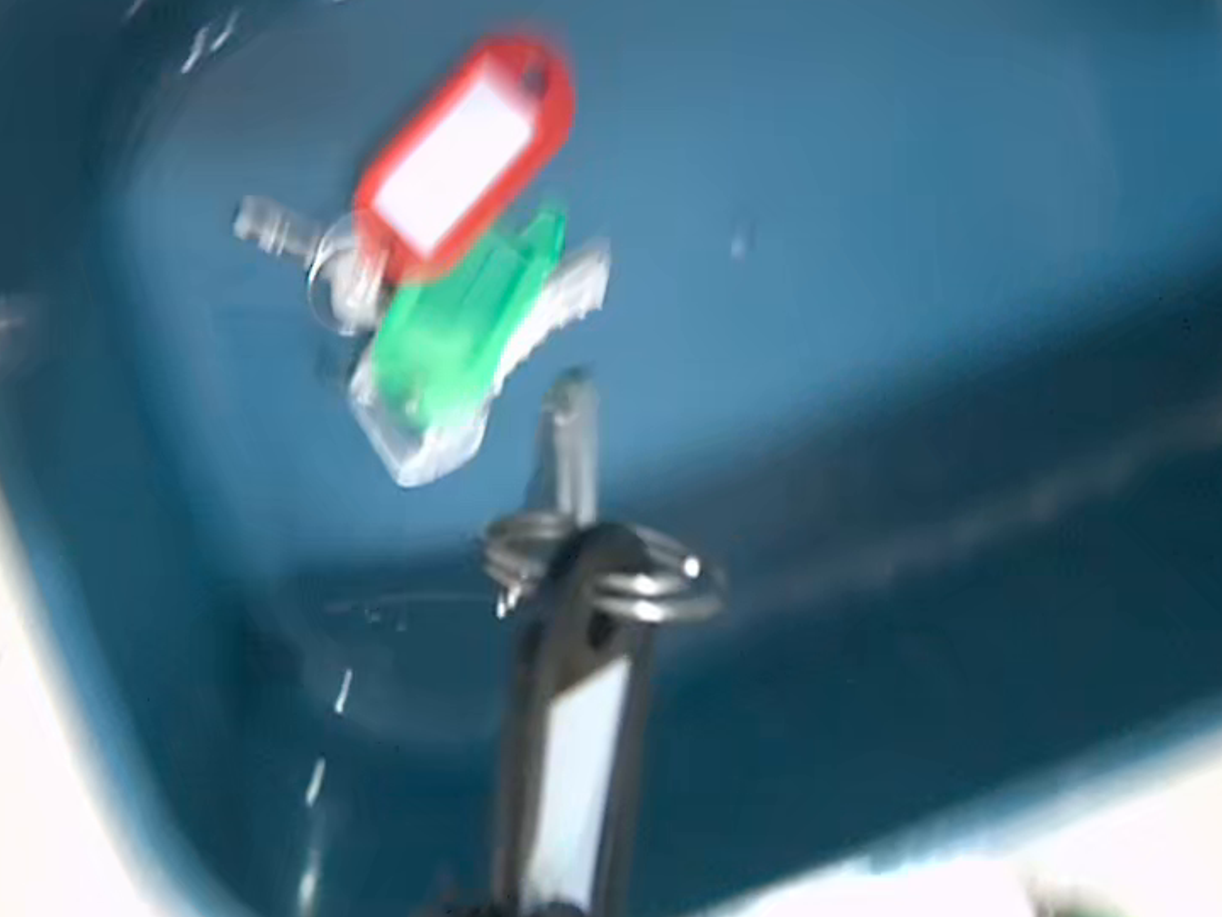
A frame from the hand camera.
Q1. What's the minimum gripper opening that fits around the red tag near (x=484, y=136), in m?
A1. 0.022m

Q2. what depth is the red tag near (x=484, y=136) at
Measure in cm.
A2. 20.4cm

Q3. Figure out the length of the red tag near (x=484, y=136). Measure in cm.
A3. 4.8cm

